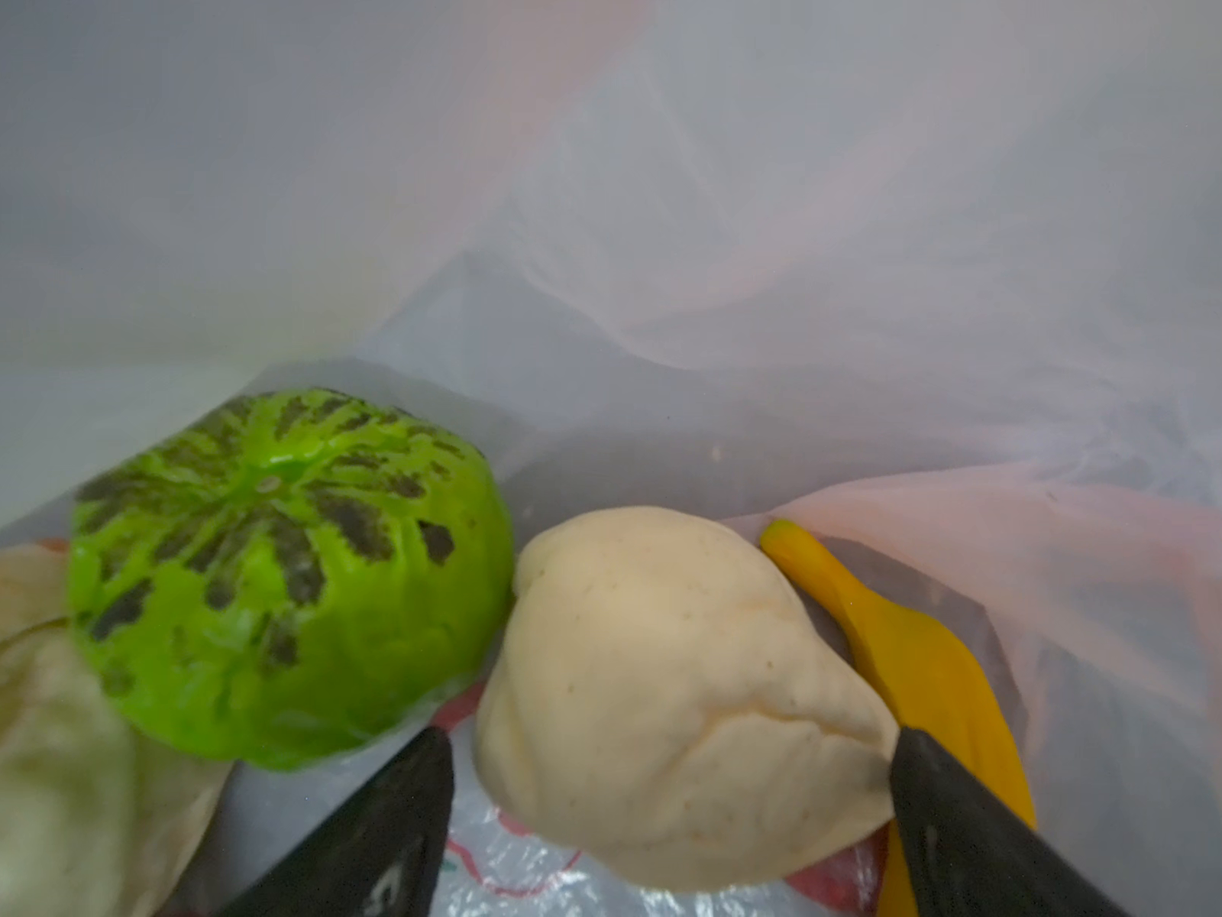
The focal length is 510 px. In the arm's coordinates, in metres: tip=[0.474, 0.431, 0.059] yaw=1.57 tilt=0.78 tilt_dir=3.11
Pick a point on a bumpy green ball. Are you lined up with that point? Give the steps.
Bumpy green ball: pixel (275, 571)
Spot straight below the gripper: (670, 750)
Error right in the picture: about -0.065 m
Error up in the picture: about 0.028 m
Picture right, in the arm's axes = (cos(yaw), sin(yaw)) = (cos(1.57), sin(1.57)) = (0.001, 1.000)
Picture up, in the arm's axes = (-sin(yaw), cos(yaw)) = (-1.000, 0.001)
Move = error right * picture right + error up * picture up = -0.065 * (0.001, 1.000) + 0.028 * (-1.000, 0.001) = (-0.028, -0.065) m
Goal = tip + move = (0.474, 0.431) + (-0.028, -0.065) = (0.446, 0.366) m
Length of the move = sqrt((-0.028)^2 + (-0.065)^2) = 0.071 m
Lined up (within 0.02 m)? 0.071 >= 0.02, so no
